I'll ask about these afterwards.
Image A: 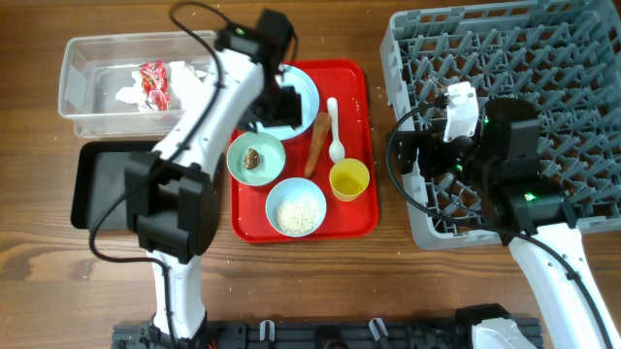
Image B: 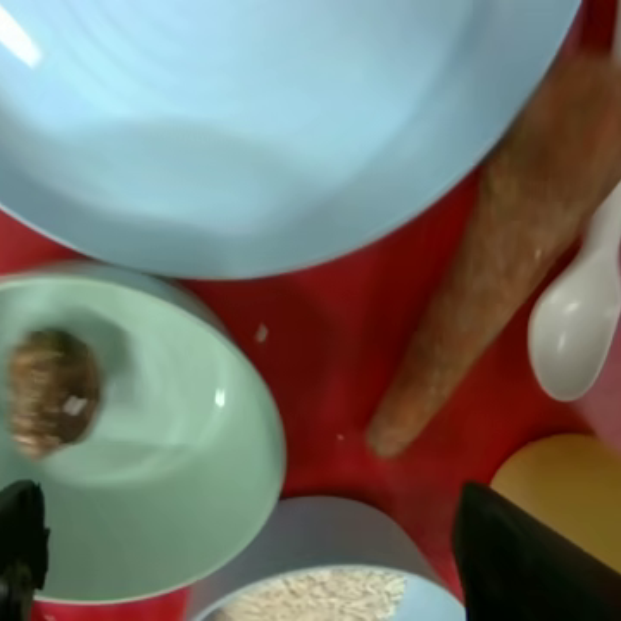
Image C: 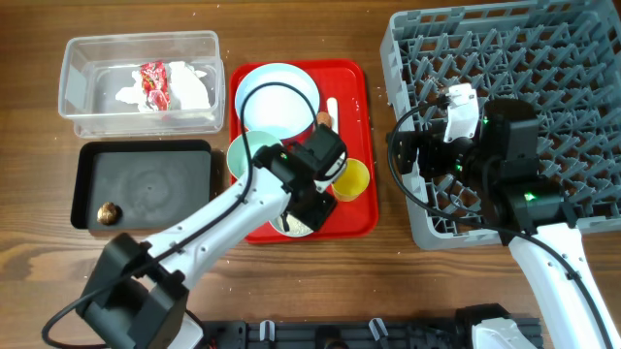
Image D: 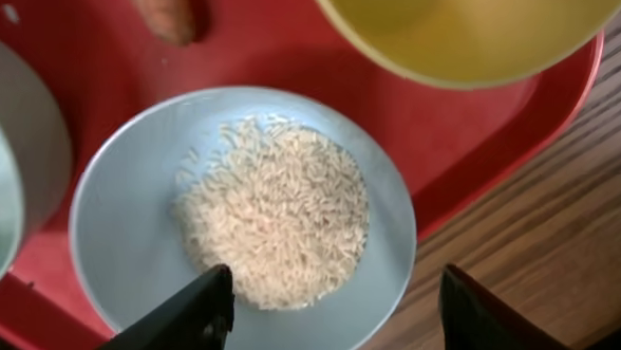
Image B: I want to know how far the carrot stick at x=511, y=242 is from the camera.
~6.1 inches
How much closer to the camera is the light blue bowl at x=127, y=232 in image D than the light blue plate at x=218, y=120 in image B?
1.0 inches
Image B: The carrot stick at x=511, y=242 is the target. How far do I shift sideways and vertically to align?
right by 2.9 inches, up by 0.8 inches
